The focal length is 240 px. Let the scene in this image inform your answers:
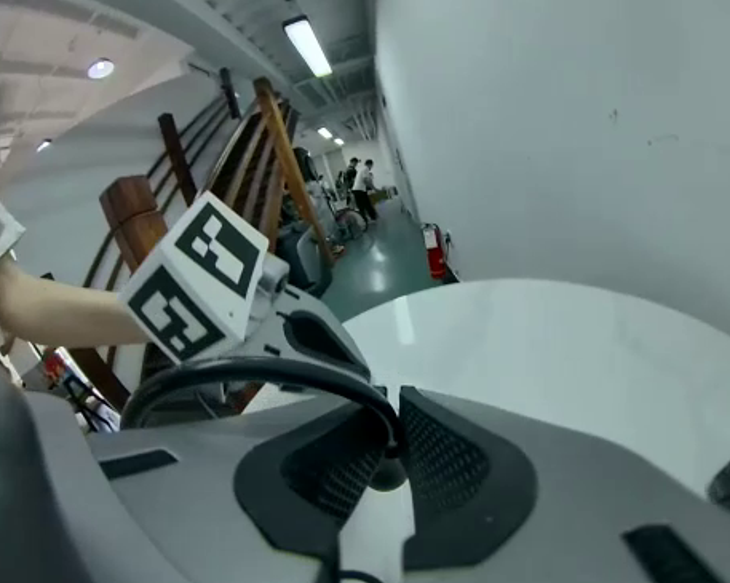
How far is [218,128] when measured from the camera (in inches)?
119.04

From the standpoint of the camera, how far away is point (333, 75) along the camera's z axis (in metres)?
2.318

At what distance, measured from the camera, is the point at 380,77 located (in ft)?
6.482

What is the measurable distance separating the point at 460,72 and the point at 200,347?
0.878 metres

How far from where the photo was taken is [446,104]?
738 mm

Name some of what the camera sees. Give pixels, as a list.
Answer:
- black cord [270, 369]

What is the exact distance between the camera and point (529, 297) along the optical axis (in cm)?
27.3

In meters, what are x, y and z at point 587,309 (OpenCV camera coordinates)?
(0.254, 0.026, 0.212)

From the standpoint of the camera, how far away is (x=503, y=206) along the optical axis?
0.596 metres

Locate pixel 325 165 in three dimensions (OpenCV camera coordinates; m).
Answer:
(-0.717, -2.117, 3.776)

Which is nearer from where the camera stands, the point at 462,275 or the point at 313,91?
the point at 462,275

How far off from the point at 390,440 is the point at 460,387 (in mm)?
145

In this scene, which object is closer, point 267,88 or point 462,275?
point 462,275

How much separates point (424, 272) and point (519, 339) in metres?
1.807

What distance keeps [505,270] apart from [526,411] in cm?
65.8

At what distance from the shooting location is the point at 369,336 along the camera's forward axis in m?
0.348

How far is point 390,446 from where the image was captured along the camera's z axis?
102 millimetres

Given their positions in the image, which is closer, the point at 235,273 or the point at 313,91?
the point at 235,273
